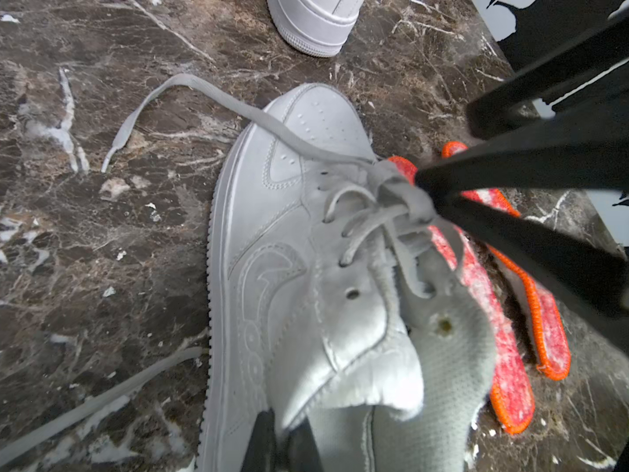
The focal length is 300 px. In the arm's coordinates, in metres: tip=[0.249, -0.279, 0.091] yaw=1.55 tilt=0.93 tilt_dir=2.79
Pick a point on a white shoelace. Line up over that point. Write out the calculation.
White shoelace: pixel (412, 205)
Going straight down, the gripper lands at: (250, 417)
Gap right in the picture ≈ 0.033 m
Gap up in the picture ≈ 0.061 m
Picture right, in the arm's axes = (cos(yaw), sin(yaw)) = (cos(1.55), sin(1.55)) = (0.021, 1.000)
Picture up, in the arm's axes = (-sin(yaw), cos(yaw)) = (-1.000, 0.021)
Move = gap right × picture right + gap up × picture up = 0.033 × (0.021, 1.000) + 0.061 × (-1.000, 0.021) = (-0.060, 0.034) m
Goal = tip + move = (0.249, -0.279) + (-0.060, 0.034) = (0.189, -0.245) m
Distance to move = √((-0.060)² + 0.034²) = 0.069 m
Lined up before the move (within 0.02 m)? 0.069 ≥ 0.02, so no
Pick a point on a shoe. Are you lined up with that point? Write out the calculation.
Shoe: pixel (313, 24)
Going straight down, the gripper lands at: (250, 417)
Gap right in the picture ≈ 0.056 m
Gap up in the picture ≈ 0.281 m
Picture right, in the arm's axes = (cos(yaw), sin(yaw)) = (cos(1.55), sin(1.55)) = (0.021, 1.000)
Picture up, in the arm's axes = (-sin(yaw), cos(yaw)) = (-1.000, 0.021)
Move = gap right × picture right + gap up × picture up = 0.056 × (0.021, 1.000) + 0.281 × (-1.000, 0.021) = (-0.280, 0.062) m
Goal = tip + move = (0.249, -0.279) + (-0.280, 0.062) = (-0.031, -0.217) m
Distance to move = √((-0.280)² + 0.062²) = 0.287 m
Lined up (within 0.02 m)? 0.287 ≥ 0.02, so no
